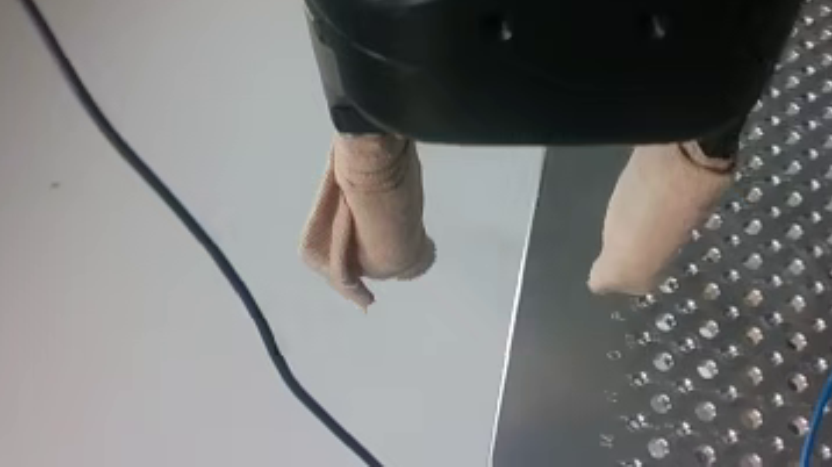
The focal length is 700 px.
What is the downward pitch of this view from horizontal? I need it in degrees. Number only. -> 60
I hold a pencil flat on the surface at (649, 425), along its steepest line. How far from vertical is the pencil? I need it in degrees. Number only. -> 89
